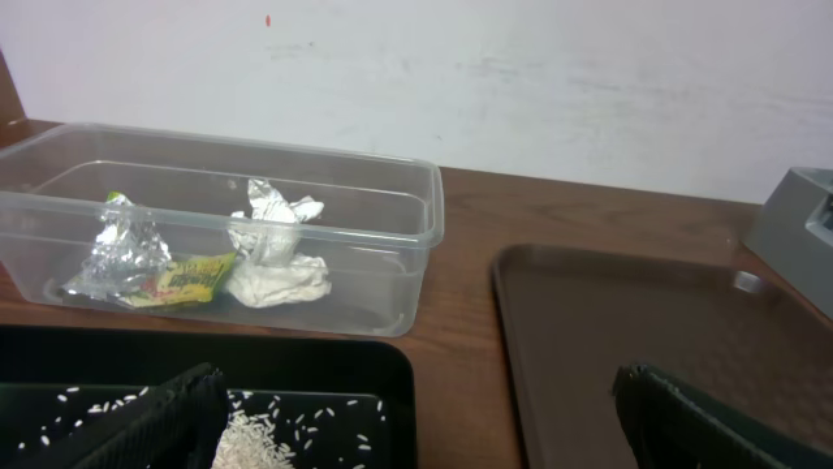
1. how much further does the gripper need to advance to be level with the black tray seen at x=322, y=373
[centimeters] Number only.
13.4
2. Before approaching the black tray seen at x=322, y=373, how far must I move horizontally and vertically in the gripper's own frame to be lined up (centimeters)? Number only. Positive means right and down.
[-6.2, 12.7]
